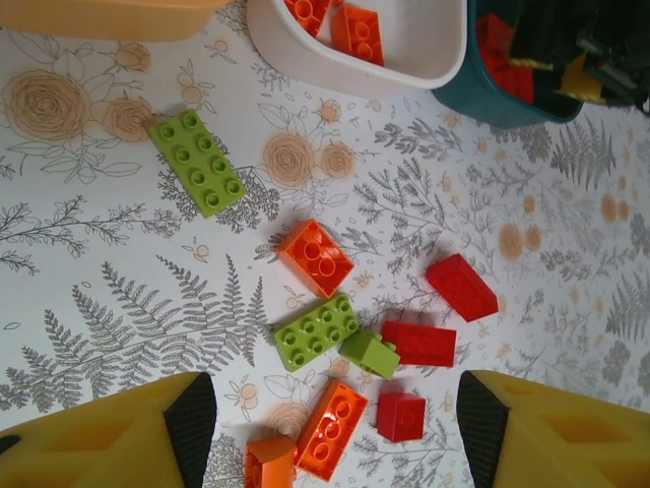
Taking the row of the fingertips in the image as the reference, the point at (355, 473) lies below it.
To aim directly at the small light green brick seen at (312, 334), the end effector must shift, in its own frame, down.
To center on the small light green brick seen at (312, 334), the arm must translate left.
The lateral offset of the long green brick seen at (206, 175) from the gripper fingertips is 3.1 inches to the left.
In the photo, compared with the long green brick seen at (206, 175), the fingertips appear lower.
